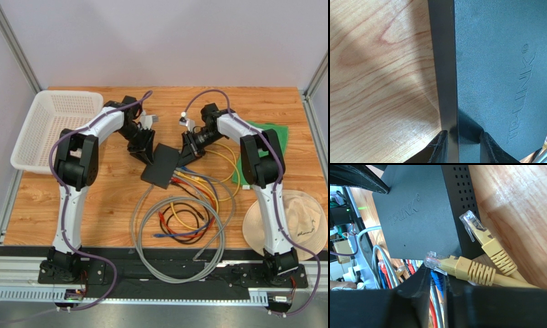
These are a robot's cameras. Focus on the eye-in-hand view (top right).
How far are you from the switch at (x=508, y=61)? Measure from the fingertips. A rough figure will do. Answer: 59 mm
